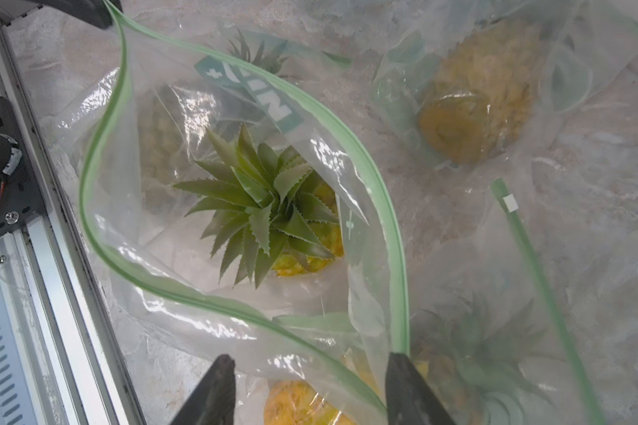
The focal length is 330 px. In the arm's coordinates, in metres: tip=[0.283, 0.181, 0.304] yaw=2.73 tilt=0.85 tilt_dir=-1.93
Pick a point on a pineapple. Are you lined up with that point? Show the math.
Pineapple: at (272, 201)
Spot straight below the gripper: (326, 336)
Offset right in the image ~ -0.033 m
Offset up in the image ~ 0.083 m
Image right, in the arm's axes = (cos(yaw), sin(yaw)) = (cos(2.73), sin(2.73)) = (-0.916, 0.400)
Image up, in the arm's axes = (-sin(yaw), cos(yaw)) = (-0.400, -0.916)
Move = offset right * image right + offset up * image up = -0.033 * (-0.916, 0.400) + 0.083 * (-0.400, -0.916) = (-0.003, -0.089) m
Target = tip + move = (0.283, 0.181) + (-0.003, -0.089) = (0.280, 0.092) m
Length of the move = sqrt((-0.003)**2 + (-0.089)**2) = 0.089 m
Lined up (within 0.02 m)? 0.089 >= 0.02, so no
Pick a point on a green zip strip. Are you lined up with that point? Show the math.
Green zip strip: at (499, 189)
Spot straight below the gripper: (326, 336)
Offset right in the image ~ 0.210 m
Offset up in the image ~ 0.152 m
Image right, in the arm's axes = (cos(yaw), sin(yaw)) = (cos(2.73), sin(2.73)) = (-0.916, 0.400)
Image up, in the arm's axes = (-sin(yaw), cos(yaw)) = (-0.400, -0.916)
Move = offset right * image right + offset up * image up = 0.210 * (-0.916, 0.400) + 0.152 * (-0.400, -0.916) = (-0.253, -0.055) m
Target = tip + move = (0.283, 0.181) + (-0.253, -0.055) = (0.030, 0.126) m
Length of the move = sqrt((-0.253)**2 + (-0.055)**2) = 0.259 m
Lined up (within 0.02 m)? 0.259 >= 0.02, so no
